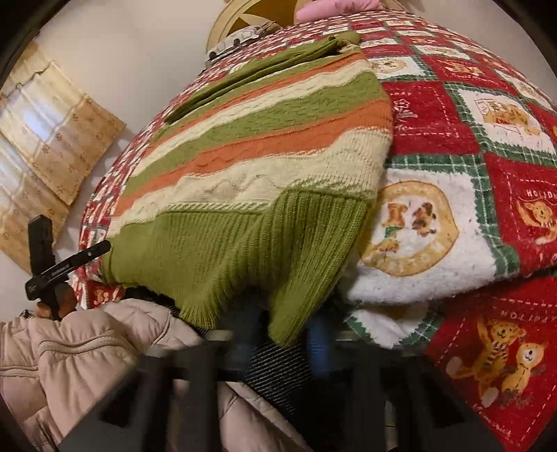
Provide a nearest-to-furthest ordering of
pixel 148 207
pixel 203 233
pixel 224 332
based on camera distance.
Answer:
pixel 224 332
pixel 203 233
pixel 148 207

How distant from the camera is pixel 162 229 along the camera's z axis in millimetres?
162

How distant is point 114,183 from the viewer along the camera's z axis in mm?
493

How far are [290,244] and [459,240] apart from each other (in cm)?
7.3

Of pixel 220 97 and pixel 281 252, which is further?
pixel 220 97

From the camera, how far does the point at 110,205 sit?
392mm

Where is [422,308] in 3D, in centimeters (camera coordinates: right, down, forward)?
(6.2, 3.0, 7.5)

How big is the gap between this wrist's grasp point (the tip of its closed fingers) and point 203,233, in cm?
6.6

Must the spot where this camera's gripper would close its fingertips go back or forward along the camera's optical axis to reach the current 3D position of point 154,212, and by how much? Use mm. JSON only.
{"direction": "forward", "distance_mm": 59}

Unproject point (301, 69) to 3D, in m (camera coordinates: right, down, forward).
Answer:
(0.026, -0.213, 0.203)

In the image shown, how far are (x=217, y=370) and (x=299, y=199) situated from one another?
0.243 feet

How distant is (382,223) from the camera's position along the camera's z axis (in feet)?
0.28

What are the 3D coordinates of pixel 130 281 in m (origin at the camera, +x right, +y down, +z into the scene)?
(-0.173, 0.049, 0.200)

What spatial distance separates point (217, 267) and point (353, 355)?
82 millimetres

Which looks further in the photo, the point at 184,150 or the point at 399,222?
the point at 184,150

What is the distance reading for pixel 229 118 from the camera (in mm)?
202

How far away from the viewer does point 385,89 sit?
0.394 feet

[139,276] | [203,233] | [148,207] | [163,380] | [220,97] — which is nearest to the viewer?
[163,380]

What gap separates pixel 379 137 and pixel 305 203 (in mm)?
55

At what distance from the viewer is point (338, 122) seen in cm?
11.8

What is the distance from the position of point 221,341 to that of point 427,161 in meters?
0.12

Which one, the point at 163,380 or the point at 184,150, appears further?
the point at 184,150

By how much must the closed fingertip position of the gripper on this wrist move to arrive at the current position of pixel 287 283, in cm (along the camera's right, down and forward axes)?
(0.2, -1.6, -3.2)

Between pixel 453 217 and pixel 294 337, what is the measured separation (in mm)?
89

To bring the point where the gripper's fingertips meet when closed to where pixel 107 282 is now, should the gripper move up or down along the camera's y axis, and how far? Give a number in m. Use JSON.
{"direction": "down", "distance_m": 0.031}

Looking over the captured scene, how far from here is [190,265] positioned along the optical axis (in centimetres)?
13.4

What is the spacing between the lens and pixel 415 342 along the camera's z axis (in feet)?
0.23
